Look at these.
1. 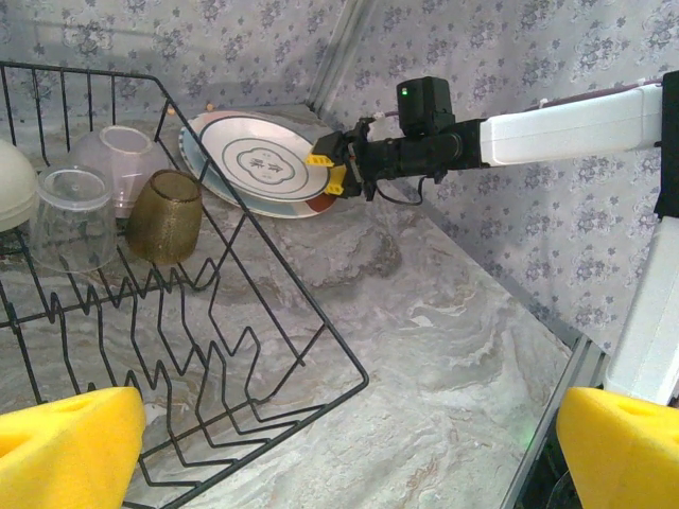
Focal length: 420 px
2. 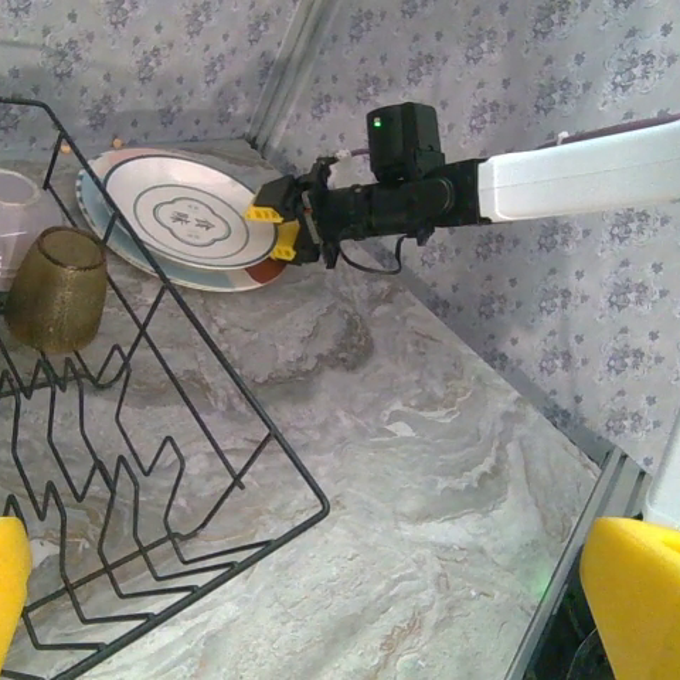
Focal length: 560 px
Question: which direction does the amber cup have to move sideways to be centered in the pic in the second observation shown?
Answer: Right.

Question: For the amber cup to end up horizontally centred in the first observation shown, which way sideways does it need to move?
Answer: Right.

